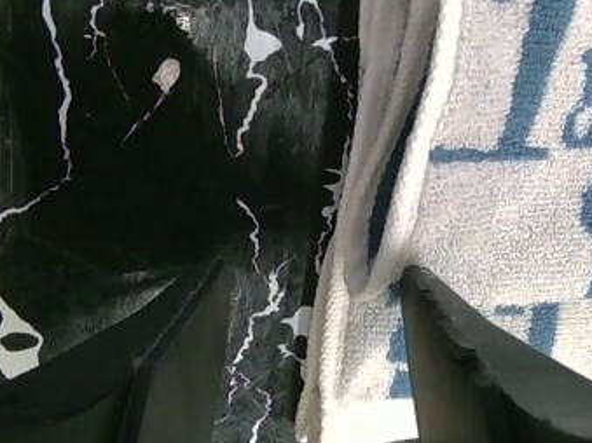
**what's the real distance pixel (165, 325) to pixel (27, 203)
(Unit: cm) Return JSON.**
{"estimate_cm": 5.3}

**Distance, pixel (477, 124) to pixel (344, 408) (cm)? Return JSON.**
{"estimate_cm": 8.0}

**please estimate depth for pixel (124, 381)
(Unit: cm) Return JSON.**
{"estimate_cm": 8.4}

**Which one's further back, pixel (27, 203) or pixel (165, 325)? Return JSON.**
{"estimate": "pixel (27, 203)"}

